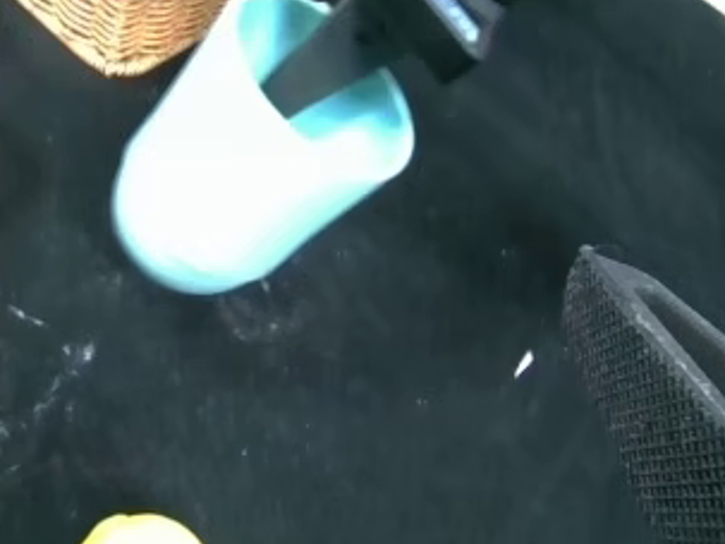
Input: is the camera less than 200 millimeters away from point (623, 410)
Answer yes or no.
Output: yes
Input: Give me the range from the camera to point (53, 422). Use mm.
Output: 308 millimeters
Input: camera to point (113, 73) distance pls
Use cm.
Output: 43 centimeters
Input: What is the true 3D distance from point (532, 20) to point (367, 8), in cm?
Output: 43 centimeters
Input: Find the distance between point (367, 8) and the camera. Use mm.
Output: 247 millimeters
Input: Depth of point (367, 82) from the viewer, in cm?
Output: 28 centimeters
